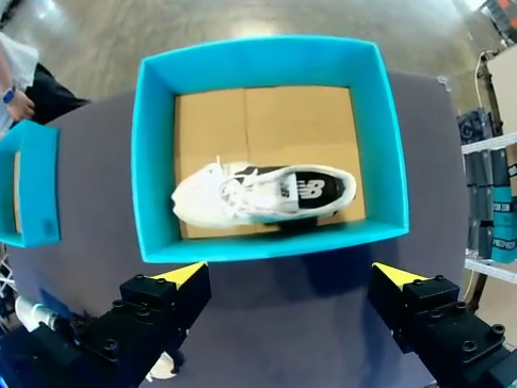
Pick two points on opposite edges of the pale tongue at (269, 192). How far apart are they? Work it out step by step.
Real size ≈ 6.6 cm
Opposite edges: (248, 192), (296, 192)
Size in pixels = 296 - 248 = 48 px
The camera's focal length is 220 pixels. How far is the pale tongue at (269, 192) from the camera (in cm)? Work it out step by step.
Distance = focal length × real size / size in pixels = 220 × 6.6 / 48 = 30.2 cm
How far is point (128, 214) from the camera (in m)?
0.373
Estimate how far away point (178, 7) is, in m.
1.197
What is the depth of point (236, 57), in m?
0.304
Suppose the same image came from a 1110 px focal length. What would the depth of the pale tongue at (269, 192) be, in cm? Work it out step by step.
Distance = focal length × real size / size in pixels = 1110 × 6.6 / 48 = 152.6 cm
